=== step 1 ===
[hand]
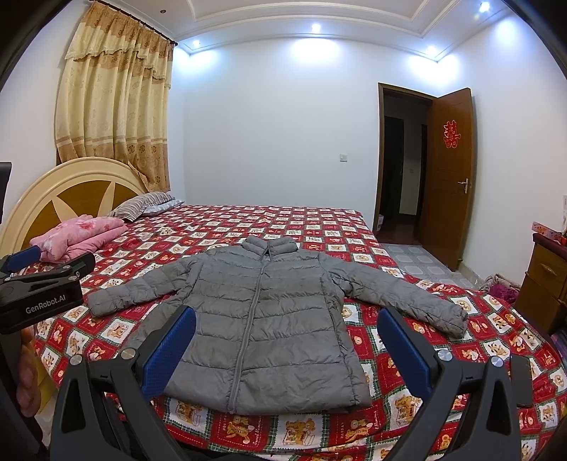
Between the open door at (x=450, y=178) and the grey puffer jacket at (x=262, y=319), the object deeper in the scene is the open door.
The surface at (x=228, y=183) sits 2.6 metres from the camera.
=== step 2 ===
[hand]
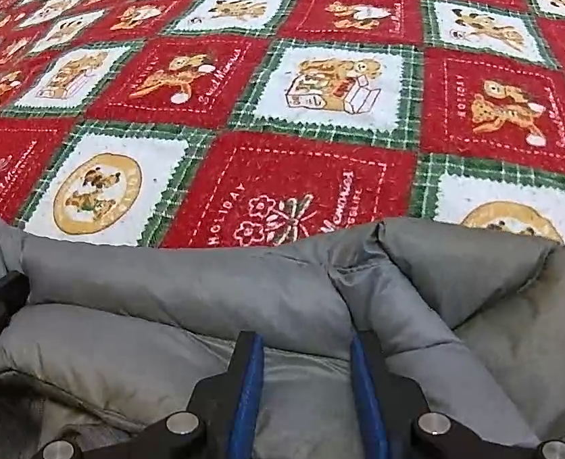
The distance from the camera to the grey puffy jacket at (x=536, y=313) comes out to 0.1 metres.
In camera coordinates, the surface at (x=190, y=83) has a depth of 0.2 metres.
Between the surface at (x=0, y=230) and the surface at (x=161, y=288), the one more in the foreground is the surface at (x=161, y=288).
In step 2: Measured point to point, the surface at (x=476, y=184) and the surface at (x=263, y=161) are 0.1 metres apart.
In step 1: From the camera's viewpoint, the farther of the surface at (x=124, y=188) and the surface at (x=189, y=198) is the surface at (x=189, y=198).
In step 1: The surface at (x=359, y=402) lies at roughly 0.2 metres from the camera.
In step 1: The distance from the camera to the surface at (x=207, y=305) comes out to 0.5 metres.
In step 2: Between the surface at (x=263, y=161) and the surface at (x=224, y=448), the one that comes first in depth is the surface at (x=224, y=448).
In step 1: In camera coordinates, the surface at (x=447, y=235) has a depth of 2.0 metres.
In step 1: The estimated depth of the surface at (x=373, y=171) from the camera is 2.4 metres.
